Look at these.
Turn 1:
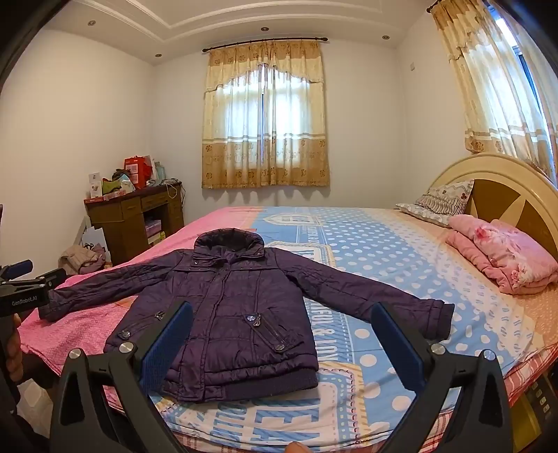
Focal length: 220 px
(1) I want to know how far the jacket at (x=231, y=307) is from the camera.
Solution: It's roughly 0.46 m from the lens.
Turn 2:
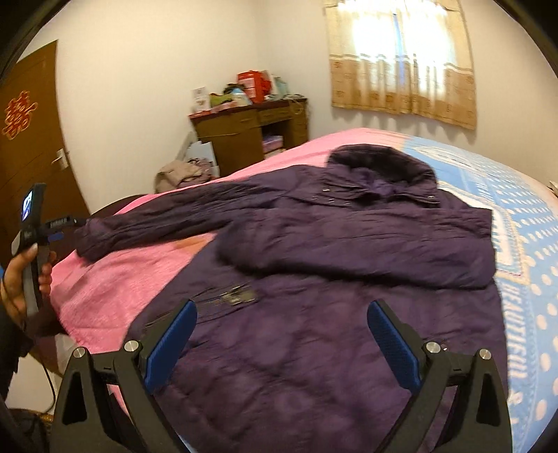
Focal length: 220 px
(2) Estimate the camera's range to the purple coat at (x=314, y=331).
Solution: 0.18 m or so.
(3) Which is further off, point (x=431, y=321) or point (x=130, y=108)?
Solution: It would be point (x=130, y=108).
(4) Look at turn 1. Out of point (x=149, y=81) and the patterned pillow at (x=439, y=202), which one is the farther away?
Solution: Point (x=149, y=81) is further.
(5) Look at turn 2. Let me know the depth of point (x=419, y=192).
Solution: Around 0.33 m.
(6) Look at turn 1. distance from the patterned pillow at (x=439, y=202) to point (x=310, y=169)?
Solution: Approximately 1.44 m.
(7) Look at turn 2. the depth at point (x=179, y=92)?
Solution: Around 1.45 m.
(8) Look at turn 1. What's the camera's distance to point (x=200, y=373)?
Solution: About 0.28 m from the camera.
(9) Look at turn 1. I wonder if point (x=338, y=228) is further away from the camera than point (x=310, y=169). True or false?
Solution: False.
